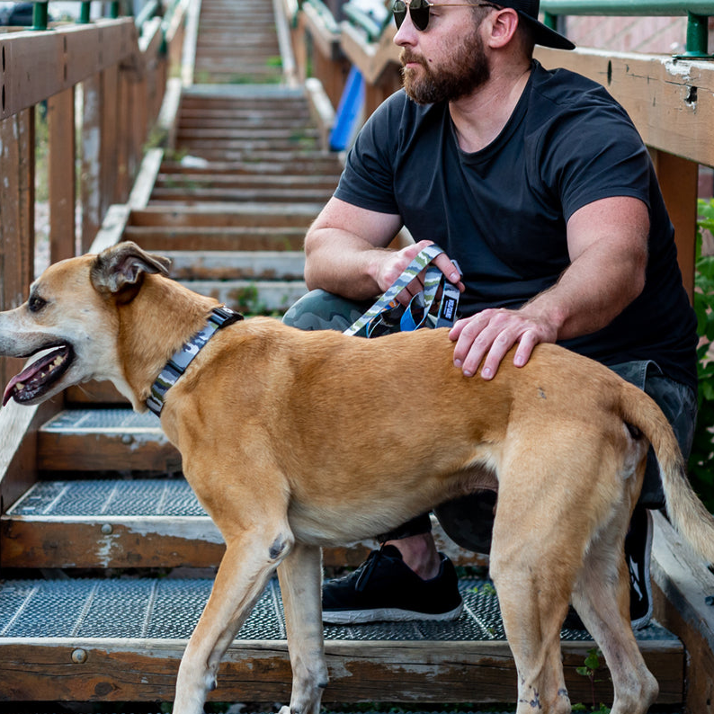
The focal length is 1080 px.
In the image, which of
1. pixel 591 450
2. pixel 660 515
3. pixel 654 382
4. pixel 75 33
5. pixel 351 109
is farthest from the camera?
pixel 351 109

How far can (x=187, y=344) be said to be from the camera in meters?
2.93

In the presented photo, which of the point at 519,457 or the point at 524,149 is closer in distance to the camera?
the point at 519,457

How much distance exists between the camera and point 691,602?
10.5ft

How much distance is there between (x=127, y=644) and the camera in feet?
10.1

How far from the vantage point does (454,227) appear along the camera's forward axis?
334cm

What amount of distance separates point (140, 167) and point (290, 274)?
2.98 meters

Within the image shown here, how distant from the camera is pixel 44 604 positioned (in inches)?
138

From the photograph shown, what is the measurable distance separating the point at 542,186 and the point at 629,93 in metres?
0.88

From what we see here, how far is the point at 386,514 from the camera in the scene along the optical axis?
9.31ft

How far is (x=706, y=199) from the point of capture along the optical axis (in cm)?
514

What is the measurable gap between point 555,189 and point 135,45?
18.8ft

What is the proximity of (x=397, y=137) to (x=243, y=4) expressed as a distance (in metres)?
22.7

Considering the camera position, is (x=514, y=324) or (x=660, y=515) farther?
(x=660, y=515)

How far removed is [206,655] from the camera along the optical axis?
2.65 m

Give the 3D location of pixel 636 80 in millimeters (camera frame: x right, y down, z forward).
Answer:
(957, -948, 3693)

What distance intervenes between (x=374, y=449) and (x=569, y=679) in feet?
3.19

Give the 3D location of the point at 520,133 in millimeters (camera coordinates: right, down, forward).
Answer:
(488, -668, 3230)

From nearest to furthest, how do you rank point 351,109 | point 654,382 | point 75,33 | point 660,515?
point 654,382 < point 660,515 < point 75,33 < point 351,109

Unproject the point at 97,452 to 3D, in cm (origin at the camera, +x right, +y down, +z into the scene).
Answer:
(-106, 39, 447)

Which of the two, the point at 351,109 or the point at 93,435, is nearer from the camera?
the point at 93,435

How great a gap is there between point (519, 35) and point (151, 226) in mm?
4363

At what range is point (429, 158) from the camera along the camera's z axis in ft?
11.2
